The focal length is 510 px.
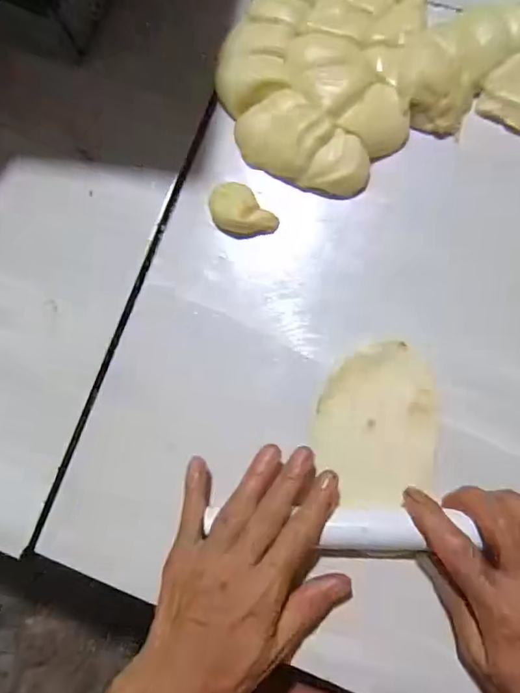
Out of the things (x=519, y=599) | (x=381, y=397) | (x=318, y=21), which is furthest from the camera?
(x=318, y=21)

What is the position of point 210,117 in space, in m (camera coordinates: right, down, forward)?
(-0.039, -0.180, 0.403)

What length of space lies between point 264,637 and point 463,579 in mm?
120

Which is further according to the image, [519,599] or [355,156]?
[355,156]

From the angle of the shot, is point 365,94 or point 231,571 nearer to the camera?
point 231,571

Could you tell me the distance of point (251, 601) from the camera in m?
0.298

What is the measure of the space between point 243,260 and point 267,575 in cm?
25.2

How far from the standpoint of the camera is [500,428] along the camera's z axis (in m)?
0.404

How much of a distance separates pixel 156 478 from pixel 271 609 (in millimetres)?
162

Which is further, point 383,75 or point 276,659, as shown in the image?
point 383,75

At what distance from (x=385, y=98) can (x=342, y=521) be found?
0.300 metres

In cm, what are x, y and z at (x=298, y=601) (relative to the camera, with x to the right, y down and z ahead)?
(2.3, 15.6, 31.5)

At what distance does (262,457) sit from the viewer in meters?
0.334

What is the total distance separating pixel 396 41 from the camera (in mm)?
384

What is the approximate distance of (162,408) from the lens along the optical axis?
1.421ft

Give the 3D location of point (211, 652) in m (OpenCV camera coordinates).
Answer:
(-0.028, 0.179, 0.300)

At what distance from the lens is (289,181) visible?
1.273 ft

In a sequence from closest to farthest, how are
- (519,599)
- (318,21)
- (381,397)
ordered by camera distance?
(519,599), (381,397), (318,21)

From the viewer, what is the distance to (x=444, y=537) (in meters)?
0.305

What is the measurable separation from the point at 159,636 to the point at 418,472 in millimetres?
193

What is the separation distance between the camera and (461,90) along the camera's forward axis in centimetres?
37.3

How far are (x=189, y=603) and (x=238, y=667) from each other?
45 mm

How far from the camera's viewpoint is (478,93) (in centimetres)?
38.5
